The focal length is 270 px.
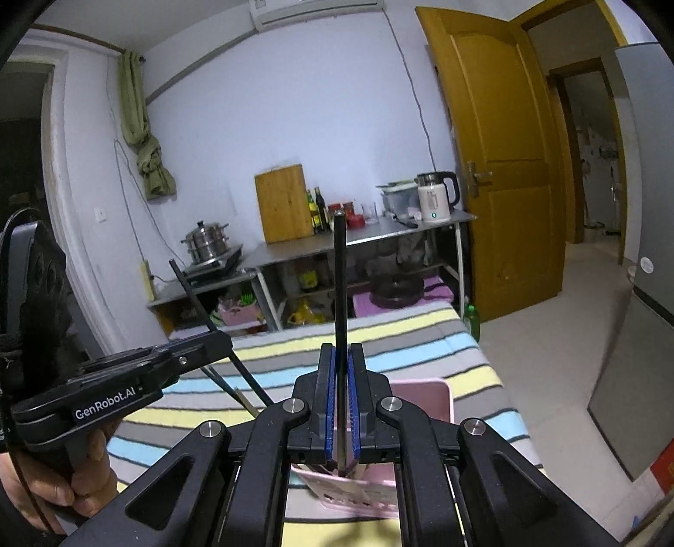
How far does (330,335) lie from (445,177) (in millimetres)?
974

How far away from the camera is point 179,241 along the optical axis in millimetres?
1632

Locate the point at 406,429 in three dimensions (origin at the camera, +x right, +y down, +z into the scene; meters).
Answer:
(0.020, 0.045, 0.066)

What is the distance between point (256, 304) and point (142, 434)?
0.98 metres

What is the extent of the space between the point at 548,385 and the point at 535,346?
1.022 feet

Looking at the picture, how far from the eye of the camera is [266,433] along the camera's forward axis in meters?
0.06

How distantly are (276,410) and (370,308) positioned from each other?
1.37 metres

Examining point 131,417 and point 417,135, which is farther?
point 417,135

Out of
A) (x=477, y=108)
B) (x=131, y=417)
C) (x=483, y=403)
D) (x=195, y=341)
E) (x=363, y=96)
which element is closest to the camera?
(x=195, y=341)

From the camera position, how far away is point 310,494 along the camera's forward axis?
0.25 meters

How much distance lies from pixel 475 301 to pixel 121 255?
80.56 inches

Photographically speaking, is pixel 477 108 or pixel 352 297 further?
pixel 352 297

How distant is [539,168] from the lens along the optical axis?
46.58 inches

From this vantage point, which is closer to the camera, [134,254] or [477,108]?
[477,108]

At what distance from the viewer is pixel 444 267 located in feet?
4.90

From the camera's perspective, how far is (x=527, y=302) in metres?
1.49

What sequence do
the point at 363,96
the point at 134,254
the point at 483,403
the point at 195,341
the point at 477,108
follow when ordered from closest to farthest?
the point at 195,341 < the point at 483,403 < the point at 477,108 < the point at 134,254 < the point at 363,96

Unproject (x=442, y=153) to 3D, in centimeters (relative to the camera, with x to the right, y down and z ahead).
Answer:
(66.6, -76.9, 149.6)

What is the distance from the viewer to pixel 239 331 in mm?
1351

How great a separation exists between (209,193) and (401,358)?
159.8cm

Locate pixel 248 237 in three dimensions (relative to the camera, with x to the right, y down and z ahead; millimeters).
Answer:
(-569, -235, 1663)

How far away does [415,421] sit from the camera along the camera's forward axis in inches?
2.71

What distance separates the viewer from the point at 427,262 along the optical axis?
1570 mm
